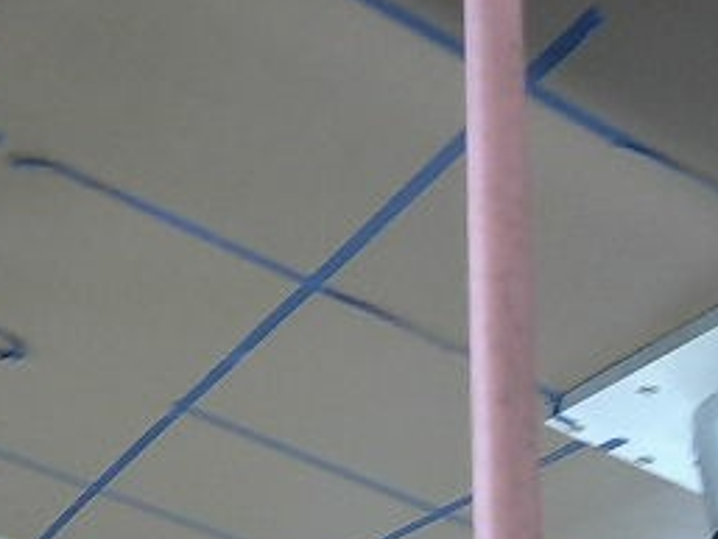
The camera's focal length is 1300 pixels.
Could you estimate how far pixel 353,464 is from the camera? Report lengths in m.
1.044
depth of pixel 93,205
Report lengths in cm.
80.4
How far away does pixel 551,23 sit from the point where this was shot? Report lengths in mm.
599
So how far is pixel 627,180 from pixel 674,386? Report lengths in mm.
193
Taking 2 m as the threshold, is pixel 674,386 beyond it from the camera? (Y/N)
N.
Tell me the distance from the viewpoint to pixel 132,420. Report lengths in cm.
106.0
